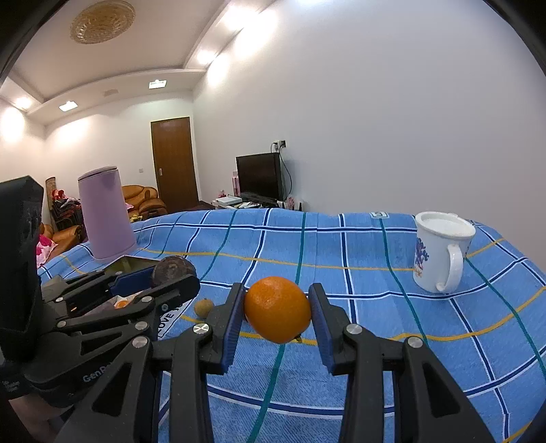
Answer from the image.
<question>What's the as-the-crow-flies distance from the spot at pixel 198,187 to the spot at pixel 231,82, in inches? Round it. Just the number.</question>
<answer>102</answer>
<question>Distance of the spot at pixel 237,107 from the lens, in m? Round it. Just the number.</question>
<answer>2.26</answer>
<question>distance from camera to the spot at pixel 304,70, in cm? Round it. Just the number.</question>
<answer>131</answer>
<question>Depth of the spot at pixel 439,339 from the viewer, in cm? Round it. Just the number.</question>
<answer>15</answer>
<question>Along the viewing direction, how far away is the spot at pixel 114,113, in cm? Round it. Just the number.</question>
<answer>277</answer>
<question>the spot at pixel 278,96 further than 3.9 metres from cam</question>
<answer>Nope.</answer>
